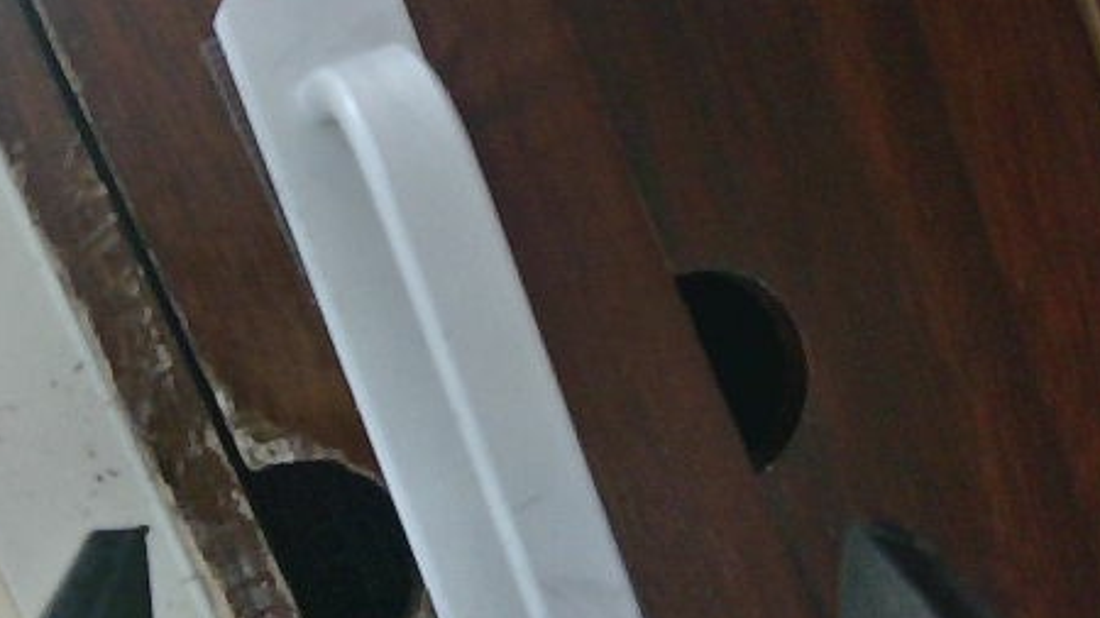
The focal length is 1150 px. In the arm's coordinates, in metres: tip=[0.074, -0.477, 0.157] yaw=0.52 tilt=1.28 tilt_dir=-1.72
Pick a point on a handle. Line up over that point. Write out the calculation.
Handle: at (468, 472)
Spot straight below the gripper: (511, 515)
Gap right in the picture ≈ -0.010 m
Gap up in the picture ≈ -0.008 m (measured parallel to the ground, though from here the point appears above the landing spot)
Picture right, in the arm's axes = (cos(yaw), sin(yaw)) = (cos(0.52), sin(0.52)) = (0.868, 0.497)
Picture up, in the arm's axes = (-sin(yaw), cos(yaw)) = (-0.497, 0.868)
Move = gap right × picture right + gap up × picture up = -0.010 × (0.868, 0.497) + (-0.008) × (-0.497, 0.868) = (-0.005, -0.012) m
Target = tip + move = (0.074, -0.477) + (-0.005, -0.012) = (0.069, -0.489) m
Distance to move = √((-0.005)² + (-0.012)²) = 0.013 m
Lined up already (within 0.02 m)? 0.013 < 0.02, so yes
